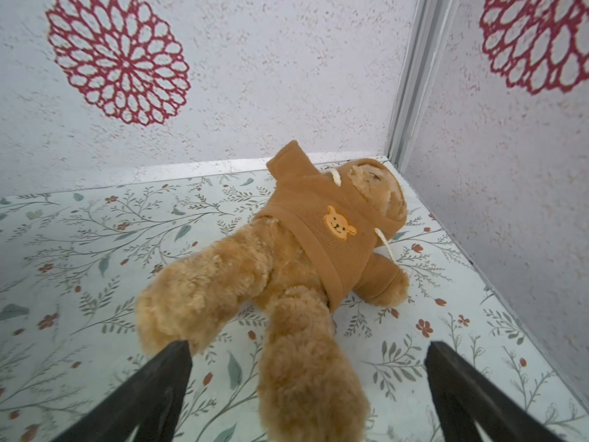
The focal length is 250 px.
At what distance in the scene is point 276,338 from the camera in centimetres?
17.4

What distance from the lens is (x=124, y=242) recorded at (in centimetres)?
35.4

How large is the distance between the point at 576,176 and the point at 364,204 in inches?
8.24

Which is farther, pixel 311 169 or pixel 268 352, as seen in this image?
pixel 311 169

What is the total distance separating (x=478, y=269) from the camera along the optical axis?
357 millimetres

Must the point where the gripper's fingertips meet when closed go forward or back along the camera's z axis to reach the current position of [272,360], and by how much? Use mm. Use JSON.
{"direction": "forward", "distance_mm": 64}

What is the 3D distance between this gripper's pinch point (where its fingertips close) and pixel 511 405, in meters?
0.06

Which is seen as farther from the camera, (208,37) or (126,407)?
(208,37)

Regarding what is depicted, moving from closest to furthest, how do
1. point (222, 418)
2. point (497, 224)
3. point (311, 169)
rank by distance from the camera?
point (222, 418), point (311, 169), point (497, 224)

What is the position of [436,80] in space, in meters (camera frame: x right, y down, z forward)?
(0.240, -0.220, 0.399)

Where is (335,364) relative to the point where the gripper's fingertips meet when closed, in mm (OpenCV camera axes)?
(19, 31, 52)

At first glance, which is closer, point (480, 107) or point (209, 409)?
point (209, 409)

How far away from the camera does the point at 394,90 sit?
458 mm

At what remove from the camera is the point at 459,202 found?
38.1cm

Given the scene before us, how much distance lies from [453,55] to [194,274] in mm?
451

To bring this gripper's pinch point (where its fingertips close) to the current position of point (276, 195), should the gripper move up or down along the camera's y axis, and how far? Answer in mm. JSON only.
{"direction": "up", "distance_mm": 75}

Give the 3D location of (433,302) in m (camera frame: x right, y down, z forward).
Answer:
(0.158, 0.087, 0.275)

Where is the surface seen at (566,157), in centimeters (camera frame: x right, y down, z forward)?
(27.9, -6.0, 23.6)

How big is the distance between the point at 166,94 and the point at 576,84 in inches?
20.42

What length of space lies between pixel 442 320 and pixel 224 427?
231 mm

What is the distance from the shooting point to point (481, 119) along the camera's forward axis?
1.065ft

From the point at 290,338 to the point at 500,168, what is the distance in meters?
0.34

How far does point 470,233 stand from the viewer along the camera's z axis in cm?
36.7

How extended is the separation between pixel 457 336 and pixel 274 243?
0.688ft

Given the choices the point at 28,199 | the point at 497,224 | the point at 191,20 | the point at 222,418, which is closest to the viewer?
the point at 222,418

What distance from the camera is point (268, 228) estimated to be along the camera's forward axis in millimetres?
233

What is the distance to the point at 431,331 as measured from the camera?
254 mm
